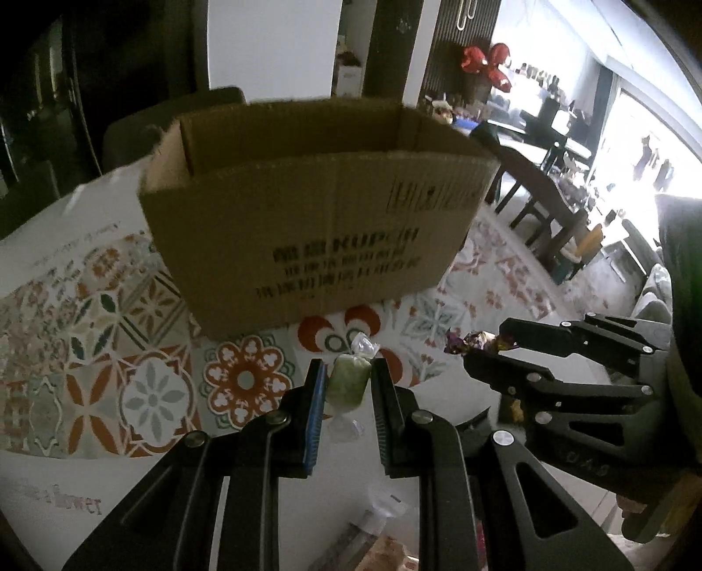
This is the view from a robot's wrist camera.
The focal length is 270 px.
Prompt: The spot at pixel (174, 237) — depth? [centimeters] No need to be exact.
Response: Close to 12 cm.

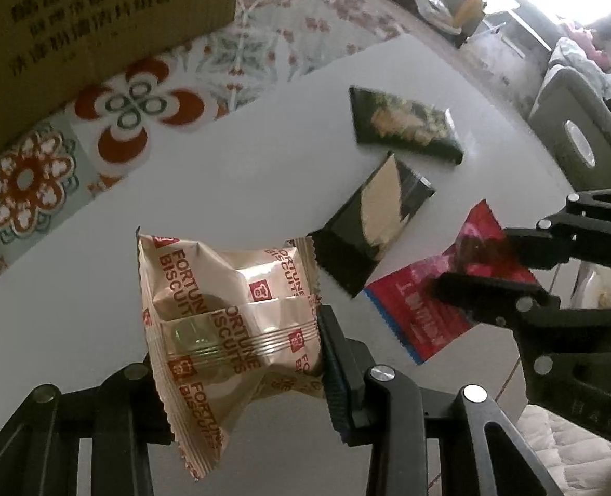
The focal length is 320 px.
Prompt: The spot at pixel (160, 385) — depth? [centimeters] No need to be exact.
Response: Close to 7 cm.

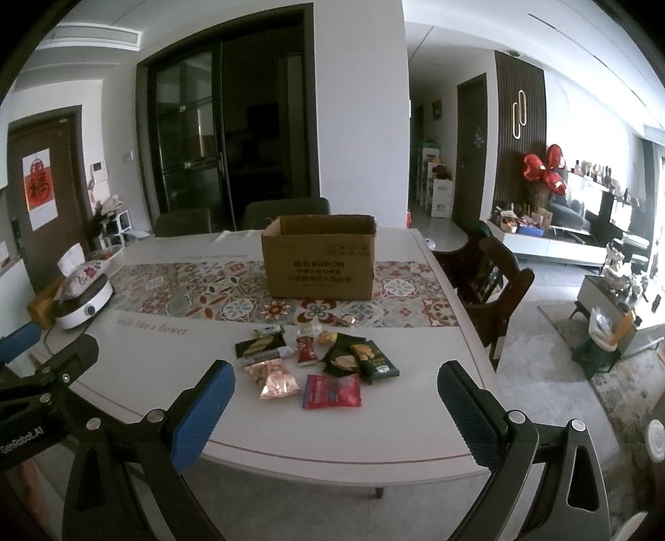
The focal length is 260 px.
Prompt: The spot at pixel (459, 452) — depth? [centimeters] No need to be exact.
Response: Close to 25 cm.

